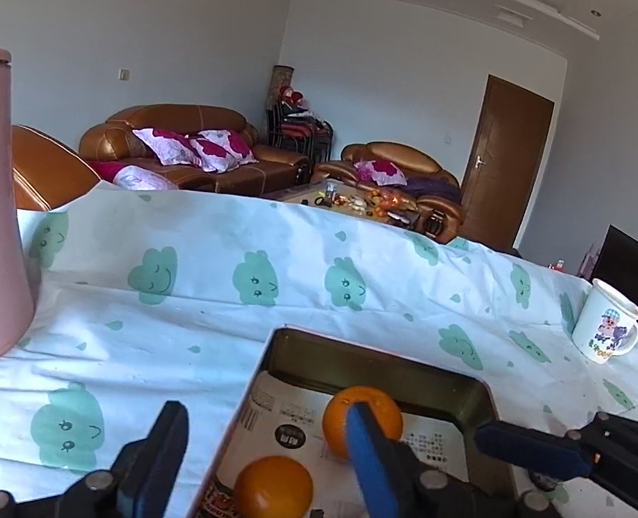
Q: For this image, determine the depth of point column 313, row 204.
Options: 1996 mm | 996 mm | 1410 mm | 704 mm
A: 1996 mm
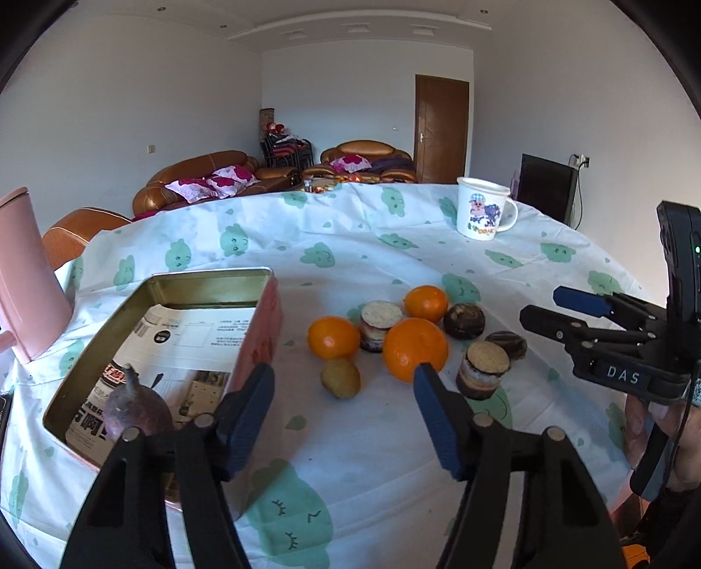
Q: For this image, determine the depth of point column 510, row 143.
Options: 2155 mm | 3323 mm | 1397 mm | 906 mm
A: 2155 mm
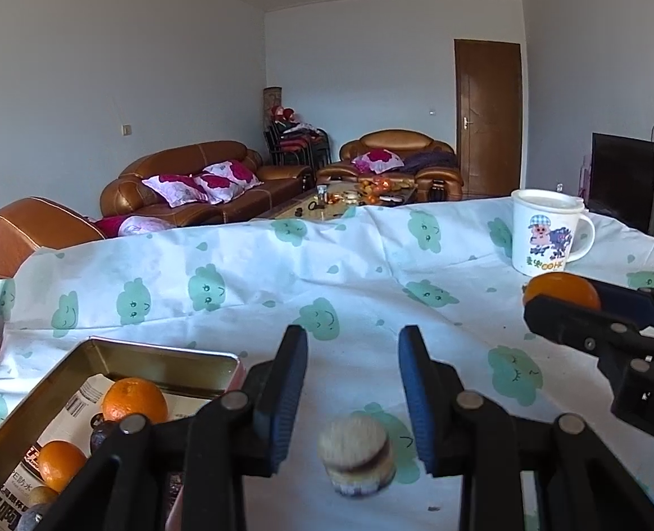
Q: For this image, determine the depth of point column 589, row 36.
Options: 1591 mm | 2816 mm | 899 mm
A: 1591 mm
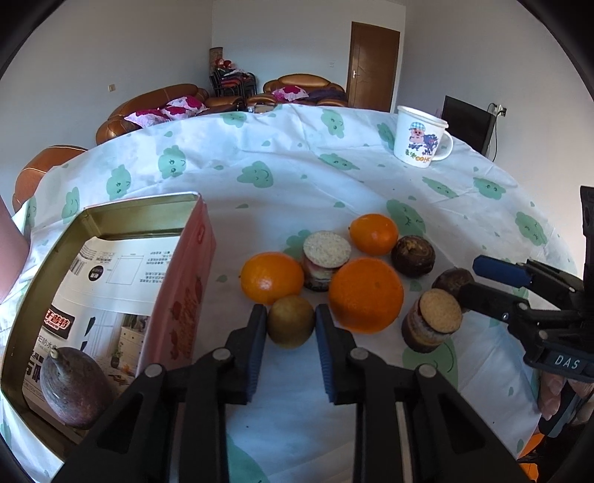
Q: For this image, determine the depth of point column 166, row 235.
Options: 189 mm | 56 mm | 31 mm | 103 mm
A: 189 mm
